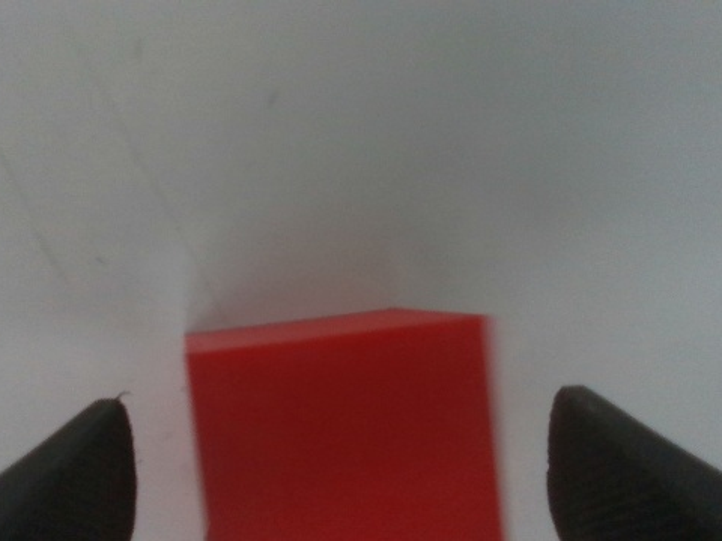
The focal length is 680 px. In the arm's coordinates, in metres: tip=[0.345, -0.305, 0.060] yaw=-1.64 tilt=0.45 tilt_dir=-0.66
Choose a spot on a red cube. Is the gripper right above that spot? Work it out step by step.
Red cube: pixel (348, 429)
Spot straight below the gripper: (339, 448)
Error right in the image: about 0.002 m
Error up in the image: about 0.004 m
Image right, in the arm's axes = (cos(yaw), sin(yaw)) = (cos(-1.64), sin(-1.64)) = (-0.069, -0.998)
Image up, in the arm's axes = (-sin(yaw), cos(yaw)) = (0.998, -0.069)
Move = error right * image right + error up * image up = 0.002 * (-0.069, -0.998) + 0.004 * (0.998, -0.069) = (0.004, -0.002) m
New position = tip + move = (0.345, -0.305) + (0.004, -0.002) = (0.349, -0.307) m
Distance to move = sqrt(0.004^2 + (-0.002)^2) = 0.004 m
Lined up (within 0.02 m)? 0.004 < 0.02, so yes
